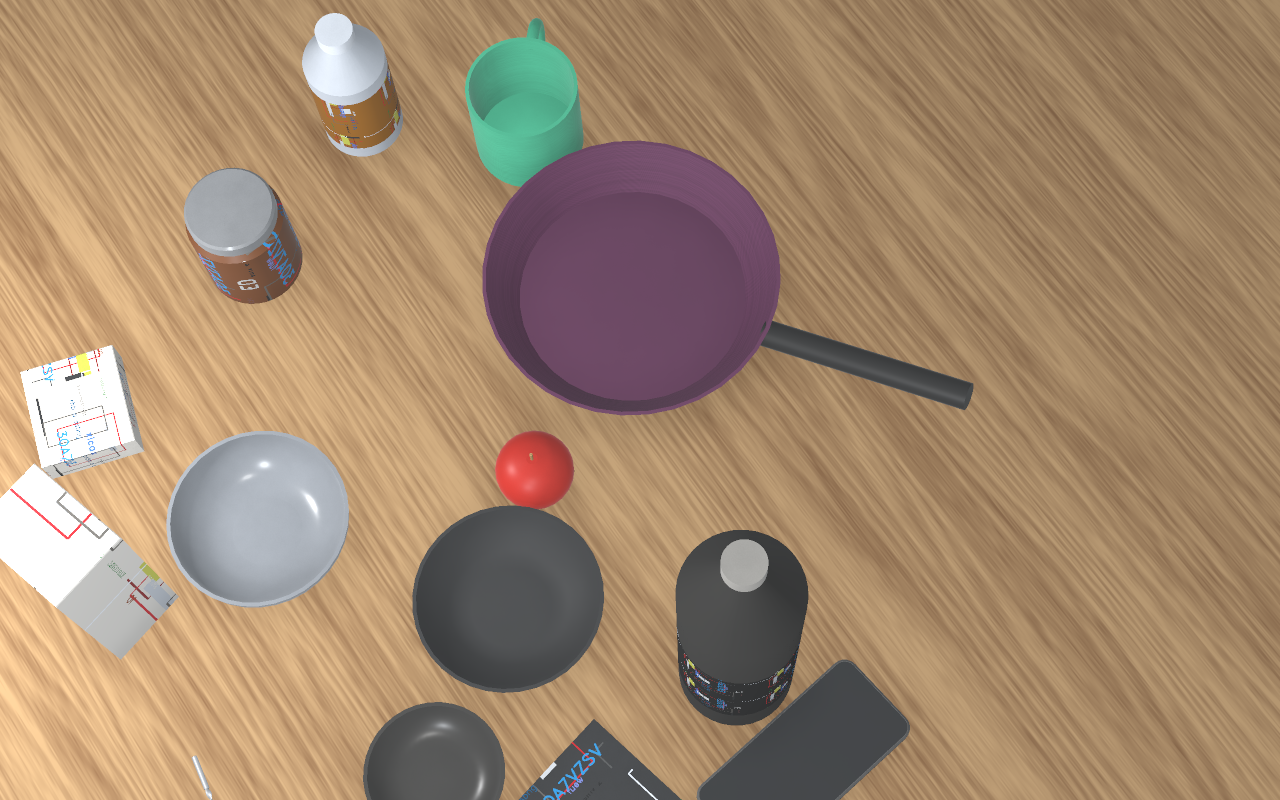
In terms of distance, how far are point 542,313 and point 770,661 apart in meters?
0.427

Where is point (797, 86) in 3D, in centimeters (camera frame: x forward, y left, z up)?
(171.7, -13.5, 26.8)

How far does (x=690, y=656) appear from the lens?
1383 millimetres

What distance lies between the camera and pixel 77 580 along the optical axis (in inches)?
55.52

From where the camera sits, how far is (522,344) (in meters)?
1.623

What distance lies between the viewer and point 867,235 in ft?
5.471

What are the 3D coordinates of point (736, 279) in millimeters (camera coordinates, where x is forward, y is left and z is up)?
(1653, -79, 99)

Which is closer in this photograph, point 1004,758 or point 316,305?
point 1004,758

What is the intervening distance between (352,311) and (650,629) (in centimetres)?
36.4

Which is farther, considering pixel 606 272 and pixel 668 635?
pixel 606 272

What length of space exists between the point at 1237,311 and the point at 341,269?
2.416 feet

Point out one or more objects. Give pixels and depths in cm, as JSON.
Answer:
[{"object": "pan", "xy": [651, 285], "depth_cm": 165.3}]

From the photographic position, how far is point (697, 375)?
5.332 ft

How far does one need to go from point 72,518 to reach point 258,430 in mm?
227

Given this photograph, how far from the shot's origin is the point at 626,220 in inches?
65.90

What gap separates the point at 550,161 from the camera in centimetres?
165.7

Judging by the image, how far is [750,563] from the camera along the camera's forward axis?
1.254 metres
